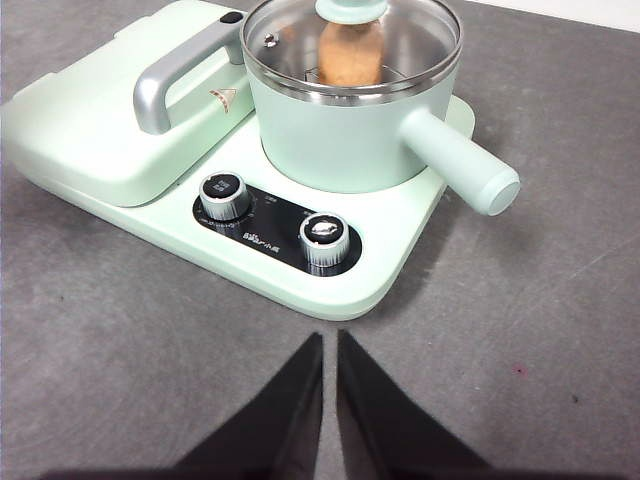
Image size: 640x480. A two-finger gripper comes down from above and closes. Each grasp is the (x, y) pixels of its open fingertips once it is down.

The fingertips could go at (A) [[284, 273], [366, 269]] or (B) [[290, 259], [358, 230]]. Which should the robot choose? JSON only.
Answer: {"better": "B", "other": "slips"}

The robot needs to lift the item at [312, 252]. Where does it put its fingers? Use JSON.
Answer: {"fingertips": [[285, 246], [363, 243]]}

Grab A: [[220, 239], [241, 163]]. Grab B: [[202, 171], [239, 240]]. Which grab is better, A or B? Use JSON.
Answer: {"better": "B", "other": "blocked"}

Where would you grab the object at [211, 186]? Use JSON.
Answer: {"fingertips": [[207, 171], [253, 233]]}

